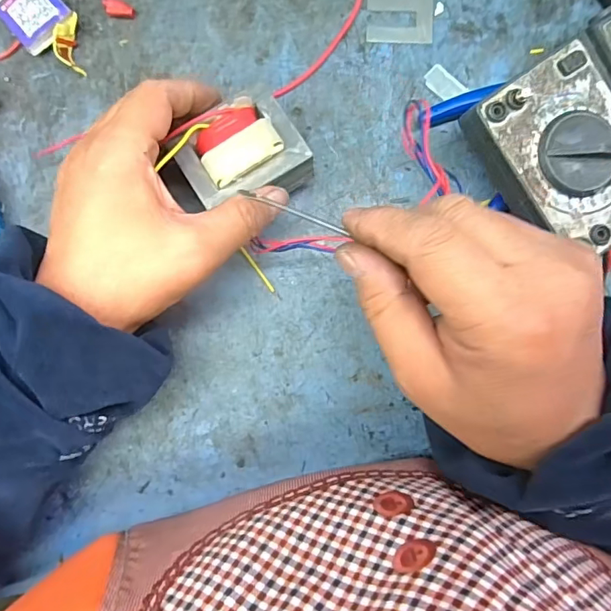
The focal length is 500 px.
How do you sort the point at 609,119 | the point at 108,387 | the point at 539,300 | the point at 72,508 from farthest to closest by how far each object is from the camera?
the point at 72,508, the point at 609,119, the point at 108,387, the point at 539,300

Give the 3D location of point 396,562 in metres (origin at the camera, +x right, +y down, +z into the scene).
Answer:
(0.034, 0.096, 0.193)

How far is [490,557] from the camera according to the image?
185mm

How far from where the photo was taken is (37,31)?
11.87 inches

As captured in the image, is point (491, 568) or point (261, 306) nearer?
point (491, 568)

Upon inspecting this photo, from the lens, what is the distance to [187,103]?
0.858 ft

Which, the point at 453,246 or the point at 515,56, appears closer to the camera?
the point at 453,246

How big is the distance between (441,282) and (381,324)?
39 millimetres

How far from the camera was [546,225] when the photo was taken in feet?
0.903

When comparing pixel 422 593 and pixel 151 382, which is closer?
pixel 422 593

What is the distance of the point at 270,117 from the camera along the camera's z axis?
272 millimetres

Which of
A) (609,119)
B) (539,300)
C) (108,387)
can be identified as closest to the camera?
(539,300)

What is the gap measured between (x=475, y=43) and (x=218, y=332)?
256 millimetres

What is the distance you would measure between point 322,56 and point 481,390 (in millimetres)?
246

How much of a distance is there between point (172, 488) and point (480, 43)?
1.151ft

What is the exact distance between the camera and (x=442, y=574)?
0.178 metres

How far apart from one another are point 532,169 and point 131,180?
21.2 centimetres

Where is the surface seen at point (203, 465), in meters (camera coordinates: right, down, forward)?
(-0.064, 0.099, 0.315)

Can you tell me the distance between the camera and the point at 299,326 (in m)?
0.320

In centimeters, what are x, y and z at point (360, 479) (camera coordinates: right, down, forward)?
(2.6, 8.2, 24.1)

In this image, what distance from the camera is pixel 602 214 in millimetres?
276

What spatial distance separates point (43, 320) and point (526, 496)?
0.213m

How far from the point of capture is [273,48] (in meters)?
0.323
